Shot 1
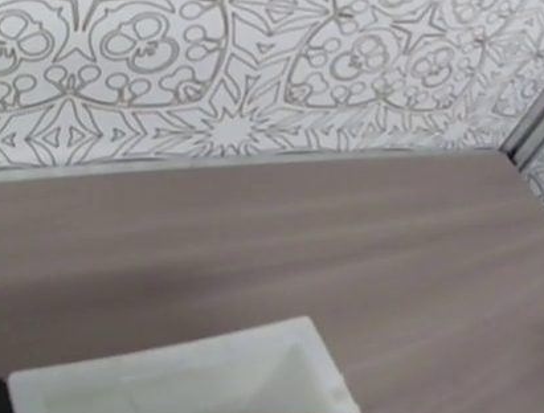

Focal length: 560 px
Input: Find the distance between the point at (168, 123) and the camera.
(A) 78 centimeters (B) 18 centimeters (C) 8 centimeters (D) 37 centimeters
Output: D
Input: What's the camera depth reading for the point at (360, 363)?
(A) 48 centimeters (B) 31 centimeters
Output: B
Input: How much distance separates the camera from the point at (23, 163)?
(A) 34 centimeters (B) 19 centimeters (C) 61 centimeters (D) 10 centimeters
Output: A
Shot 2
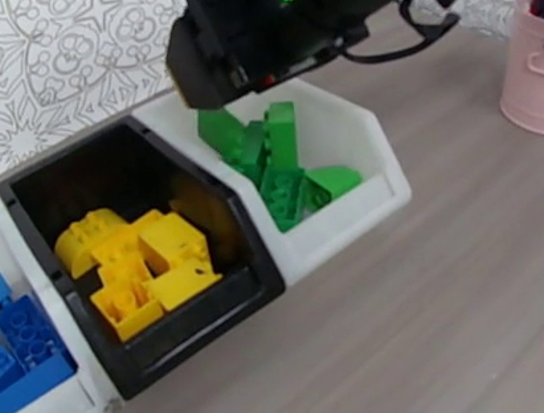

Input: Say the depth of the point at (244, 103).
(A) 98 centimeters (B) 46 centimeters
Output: B
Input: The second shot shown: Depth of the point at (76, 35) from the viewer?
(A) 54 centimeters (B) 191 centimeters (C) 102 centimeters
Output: A
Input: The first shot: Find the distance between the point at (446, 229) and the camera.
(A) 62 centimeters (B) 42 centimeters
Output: B
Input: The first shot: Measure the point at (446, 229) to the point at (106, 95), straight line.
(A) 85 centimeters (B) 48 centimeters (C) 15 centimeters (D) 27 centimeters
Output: D
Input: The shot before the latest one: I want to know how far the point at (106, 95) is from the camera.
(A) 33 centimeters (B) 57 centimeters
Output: A
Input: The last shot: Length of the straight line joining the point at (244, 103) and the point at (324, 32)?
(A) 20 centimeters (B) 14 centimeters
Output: A
